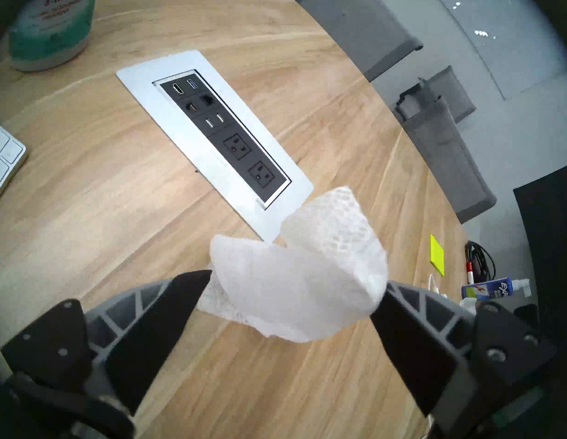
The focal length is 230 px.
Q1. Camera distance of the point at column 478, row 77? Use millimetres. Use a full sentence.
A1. The camera sees the point at column 478, row 77 at a depth of 1473 mm.

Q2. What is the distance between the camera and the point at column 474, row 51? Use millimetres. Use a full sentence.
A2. Measured from the camera, the point at column 474, row 51 is 1353 mm away.

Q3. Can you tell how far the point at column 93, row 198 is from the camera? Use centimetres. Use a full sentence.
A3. The point at column 93, row 198 appears at a camera distance of 16 cm.

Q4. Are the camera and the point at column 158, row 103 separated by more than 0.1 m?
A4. Yes

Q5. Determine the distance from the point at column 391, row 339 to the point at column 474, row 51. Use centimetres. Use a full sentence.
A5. Measured in 3D, the distance from the point at column 391, row 339 to the point at column 474, row 51 is 241 cm.

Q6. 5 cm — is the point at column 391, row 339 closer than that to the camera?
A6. No

